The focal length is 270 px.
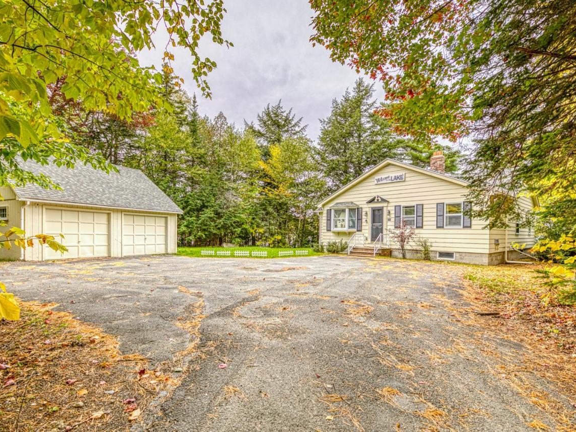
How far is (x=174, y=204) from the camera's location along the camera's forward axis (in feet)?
52.0

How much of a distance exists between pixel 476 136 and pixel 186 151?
63.3 feet

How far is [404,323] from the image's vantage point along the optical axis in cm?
364

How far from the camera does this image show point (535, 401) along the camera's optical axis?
197cm

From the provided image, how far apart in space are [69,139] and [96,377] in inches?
172

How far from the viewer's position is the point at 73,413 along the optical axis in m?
1.89

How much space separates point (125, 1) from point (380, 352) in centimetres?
367

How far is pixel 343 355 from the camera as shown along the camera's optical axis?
8.89ft

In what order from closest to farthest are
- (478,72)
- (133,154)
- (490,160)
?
(478,72), (490,160), (133,154)

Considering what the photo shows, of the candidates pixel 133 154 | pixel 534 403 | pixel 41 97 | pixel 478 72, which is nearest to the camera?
pixel 41 97

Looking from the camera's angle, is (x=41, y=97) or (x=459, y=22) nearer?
(x=41, y=97)

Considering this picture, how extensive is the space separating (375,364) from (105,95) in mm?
3362

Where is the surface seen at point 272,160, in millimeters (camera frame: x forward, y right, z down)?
(20391, -1068, -4092)

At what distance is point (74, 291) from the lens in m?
5.36

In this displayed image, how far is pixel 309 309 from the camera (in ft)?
14.0

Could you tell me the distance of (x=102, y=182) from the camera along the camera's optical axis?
13981mm

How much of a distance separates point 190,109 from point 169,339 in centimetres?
2341

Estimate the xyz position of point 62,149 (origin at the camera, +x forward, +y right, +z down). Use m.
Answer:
(4.62, -3.66, -1.08)

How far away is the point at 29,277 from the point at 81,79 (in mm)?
7109

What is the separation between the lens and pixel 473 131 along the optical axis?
419 cm

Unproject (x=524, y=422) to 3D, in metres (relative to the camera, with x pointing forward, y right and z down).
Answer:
(1.77, 1.58, 1.38)

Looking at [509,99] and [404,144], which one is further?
[404,144]
